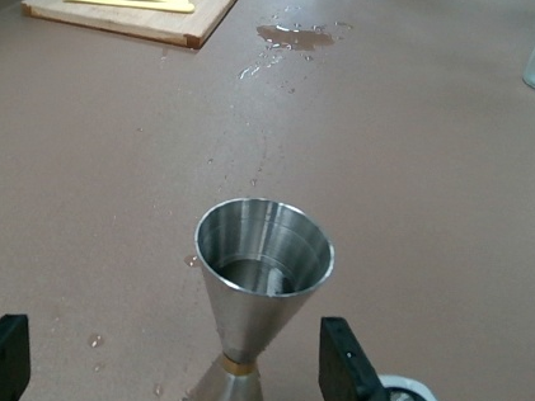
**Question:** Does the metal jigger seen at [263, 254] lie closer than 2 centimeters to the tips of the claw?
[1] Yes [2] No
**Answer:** 2

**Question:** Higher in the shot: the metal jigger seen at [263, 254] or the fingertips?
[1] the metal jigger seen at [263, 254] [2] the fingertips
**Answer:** 1

